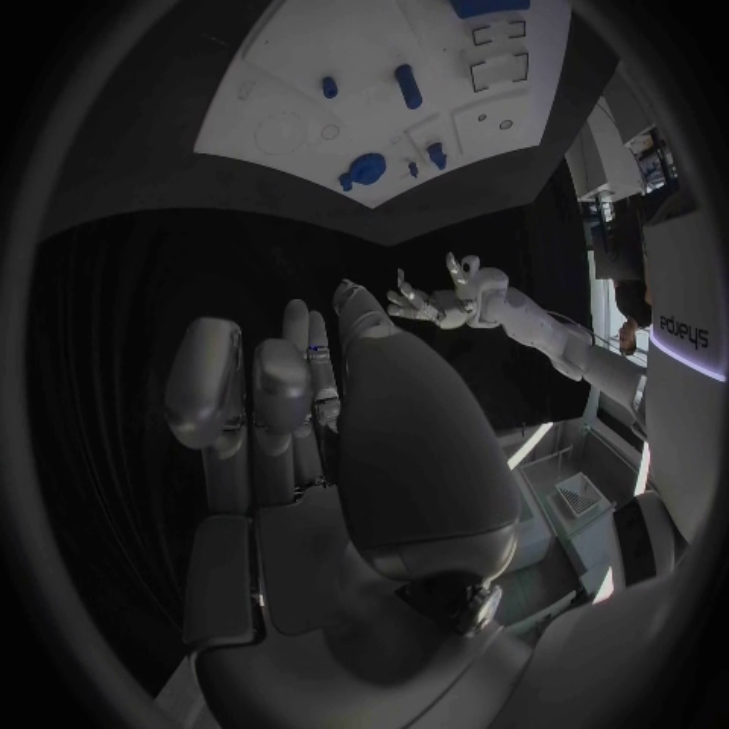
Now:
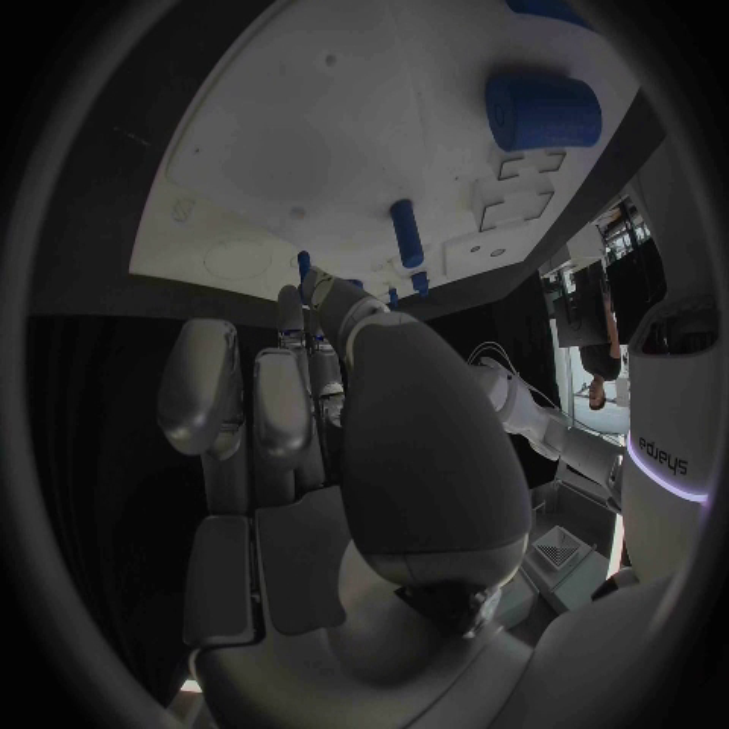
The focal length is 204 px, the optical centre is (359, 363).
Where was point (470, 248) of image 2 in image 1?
[476, 116]
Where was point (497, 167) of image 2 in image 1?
[471, 36]
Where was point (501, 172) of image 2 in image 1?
[476, 39]
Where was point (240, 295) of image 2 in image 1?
[280, 174]
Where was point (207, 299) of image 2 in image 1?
[252, 181]
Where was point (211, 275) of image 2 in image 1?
[259, 151]
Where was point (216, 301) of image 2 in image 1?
[260, 182]
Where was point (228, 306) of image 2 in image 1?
[269, 188]
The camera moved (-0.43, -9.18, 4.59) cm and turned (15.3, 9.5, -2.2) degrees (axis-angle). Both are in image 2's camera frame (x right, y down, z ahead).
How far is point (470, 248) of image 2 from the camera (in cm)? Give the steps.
Same point in image 1: (476, 116)
Lens distortion: too large to triangulate
Depth ≈ 21.5 cm
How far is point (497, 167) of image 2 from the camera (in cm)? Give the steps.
Same point in image 1: (471, 36)
Lens distortion: too large to triangulate
Depth ≈ 9.4 cm
